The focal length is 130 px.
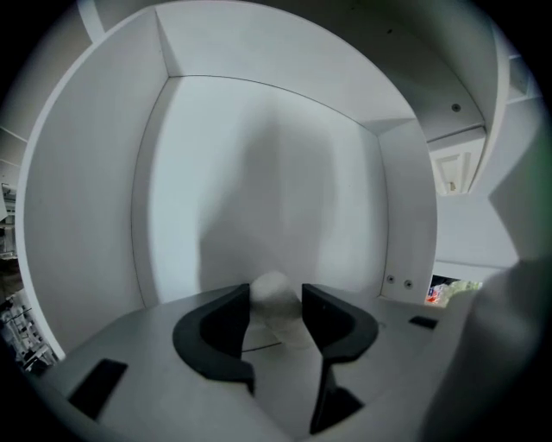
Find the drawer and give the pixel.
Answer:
(87, 216)

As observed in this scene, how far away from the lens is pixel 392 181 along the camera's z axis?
15.4 centimetres

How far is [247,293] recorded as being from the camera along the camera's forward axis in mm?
89

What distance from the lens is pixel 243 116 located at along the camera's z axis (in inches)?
3.56

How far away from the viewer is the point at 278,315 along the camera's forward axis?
8.9 cm

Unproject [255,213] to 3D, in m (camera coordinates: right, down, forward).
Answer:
(-0.015, -0.005, 0.098)

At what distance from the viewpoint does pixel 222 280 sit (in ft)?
0.296

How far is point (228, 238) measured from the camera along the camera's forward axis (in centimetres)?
9.1

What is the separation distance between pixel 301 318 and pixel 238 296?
5.8cm

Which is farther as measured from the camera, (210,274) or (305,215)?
(305,215)

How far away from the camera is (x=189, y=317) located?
4.4cm

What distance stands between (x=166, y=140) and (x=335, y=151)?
0.158 m

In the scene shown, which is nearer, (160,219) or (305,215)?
(160,219)

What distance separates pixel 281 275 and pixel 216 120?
0.462 ft

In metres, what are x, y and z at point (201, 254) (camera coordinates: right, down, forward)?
(-0.053, 0.024, 0.084)

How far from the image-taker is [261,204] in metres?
0.099

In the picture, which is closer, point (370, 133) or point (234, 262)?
point (234, 262)

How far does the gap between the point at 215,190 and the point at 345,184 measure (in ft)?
0.420
